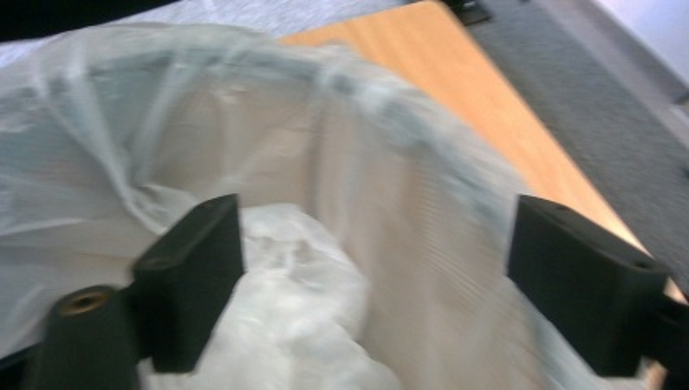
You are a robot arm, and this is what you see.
What's the range from the camera to the spot at (407, 17)?
a: 0.81 m
b: 0.56 m
b
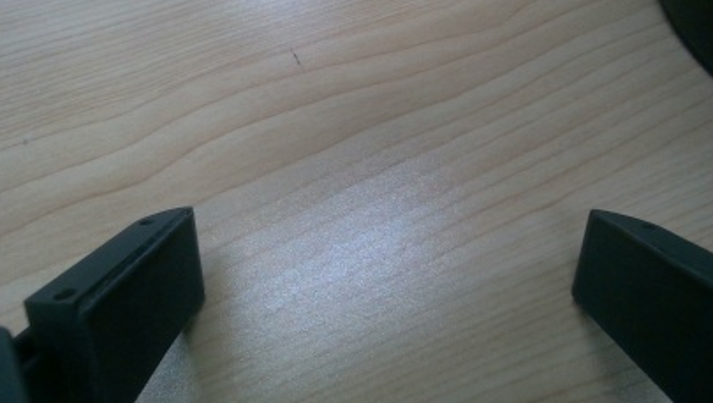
What's the range from the camera to the spot at (279, 60)?
a: 0.07 m
b: 0.14 m
b
